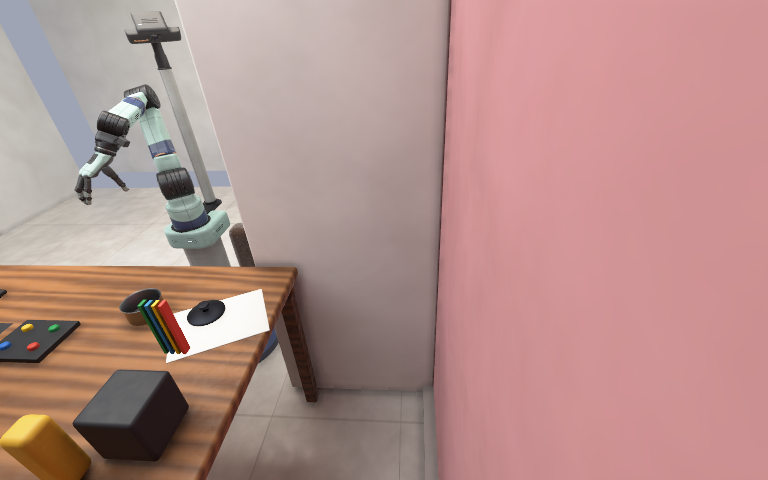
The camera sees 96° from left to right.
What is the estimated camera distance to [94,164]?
3.739ft

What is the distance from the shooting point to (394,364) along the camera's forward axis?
5.209ft

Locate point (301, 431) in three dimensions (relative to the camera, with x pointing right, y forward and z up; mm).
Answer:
(-367, 1553, -852)

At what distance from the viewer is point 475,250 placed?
0.523 metres

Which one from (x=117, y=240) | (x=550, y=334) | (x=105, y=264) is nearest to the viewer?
(x=550, y=334)

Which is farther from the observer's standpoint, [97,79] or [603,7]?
[97,79]

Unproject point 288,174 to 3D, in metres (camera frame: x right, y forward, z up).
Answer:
(-0.306, 1.120, 0.210)

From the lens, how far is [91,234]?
3169 mm

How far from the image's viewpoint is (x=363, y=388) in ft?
5.582

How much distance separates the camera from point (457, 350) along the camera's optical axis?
0.742 meters

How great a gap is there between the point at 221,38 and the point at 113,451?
1.000m

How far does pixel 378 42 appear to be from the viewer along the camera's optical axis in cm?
90.2

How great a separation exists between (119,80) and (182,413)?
4.537 meters

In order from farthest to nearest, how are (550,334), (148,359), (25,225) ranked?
(25,225), (148,359), (550,334)

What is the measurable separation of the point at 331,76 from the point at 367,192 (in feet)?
1.165

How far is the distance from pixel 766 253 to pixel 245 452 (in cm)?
180.0

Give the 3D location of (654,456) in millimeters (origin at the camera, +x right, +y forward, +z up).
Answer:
(104, 134, -83)

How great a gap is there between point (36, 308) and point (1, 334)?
11.5cm

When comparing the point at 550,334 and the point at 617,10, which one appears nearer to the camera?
the point at 617,10

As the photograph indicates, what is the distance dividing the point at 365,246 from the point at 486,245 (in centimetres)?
82.9

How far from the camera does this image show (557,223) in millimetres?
224

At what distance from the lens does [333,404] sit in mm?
1655
